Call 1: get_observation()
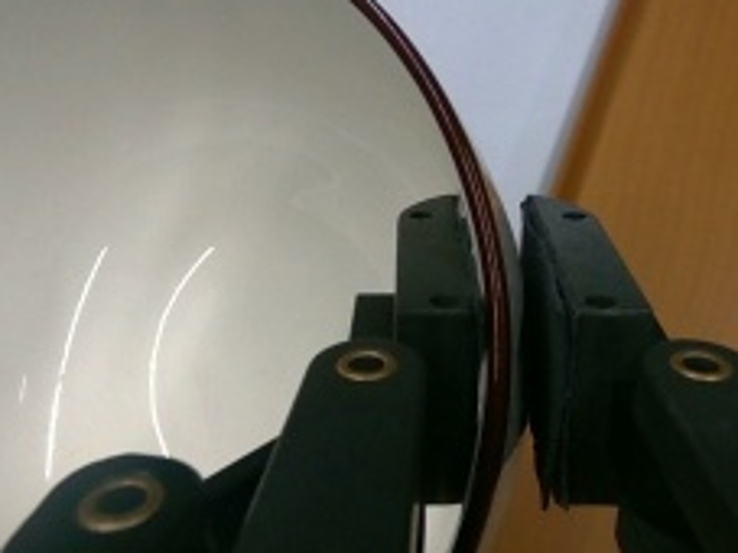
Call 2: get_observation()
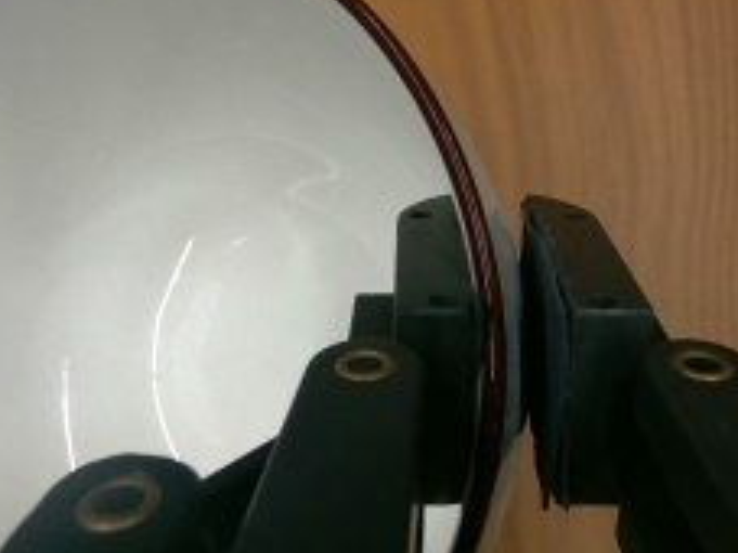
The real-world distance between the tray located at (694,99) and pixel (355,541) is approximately 6.1 inches.
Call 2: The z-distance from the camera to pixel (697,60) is 6.7 inches.
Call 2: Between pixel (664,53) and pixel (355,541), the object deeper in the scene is pixel (664,53).
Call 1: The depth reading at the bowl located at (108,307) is 6.1 inches.
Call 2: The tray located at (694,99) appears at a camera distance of 6.6 inches.
